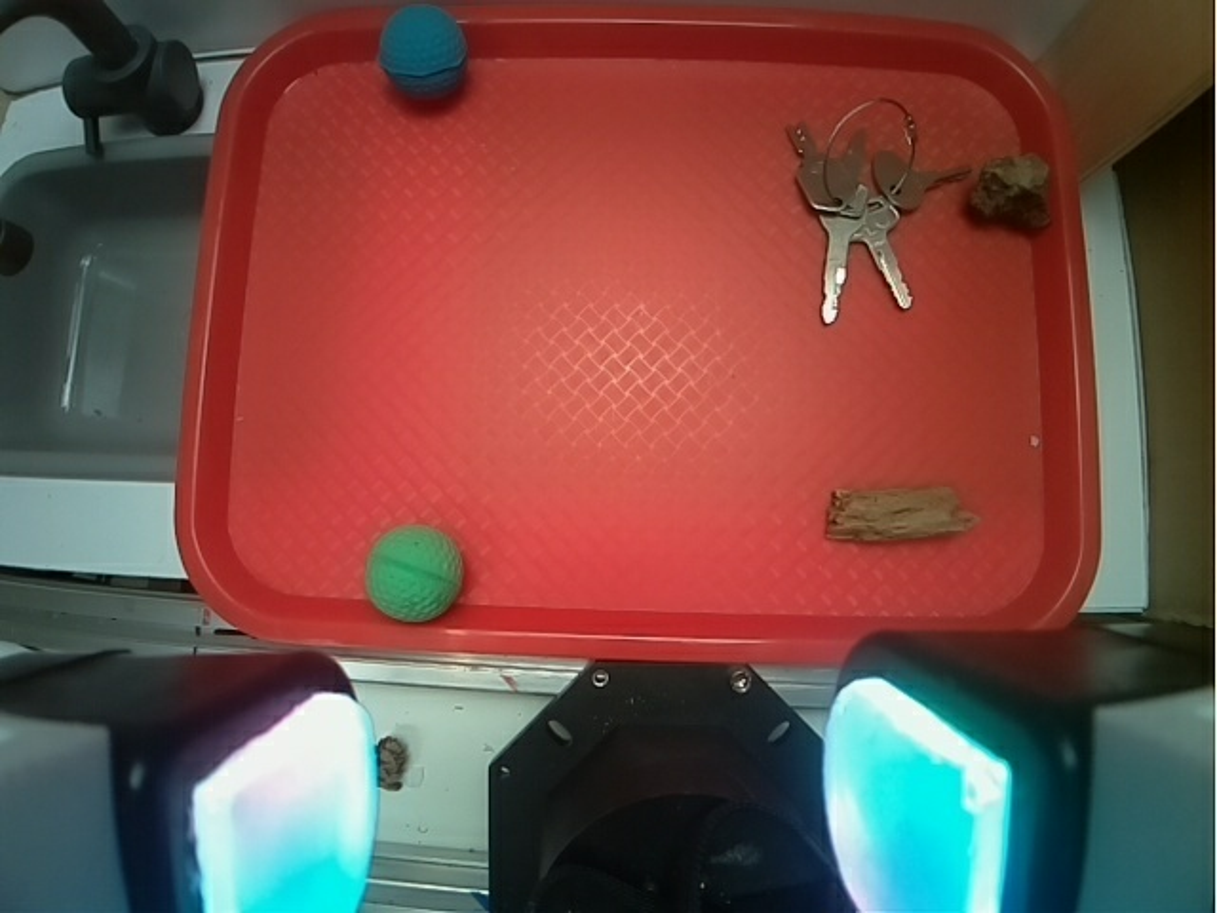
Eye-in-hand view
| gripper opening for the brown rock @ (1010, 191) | 3.4 centimetres |
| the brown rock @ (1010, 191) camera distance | 26.5 centimetres |
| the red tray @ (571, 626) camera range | 27.4 centimetres |
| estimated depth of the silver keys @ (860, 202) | 29.1 centimetres |
